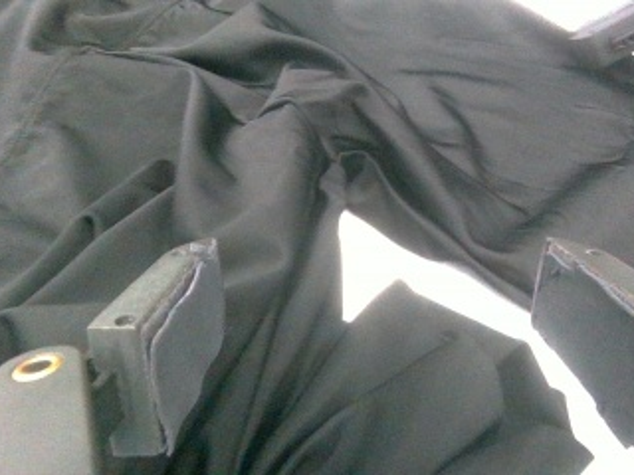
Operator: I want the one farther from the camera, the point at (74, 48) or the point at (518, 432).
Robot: point at (74, 48)
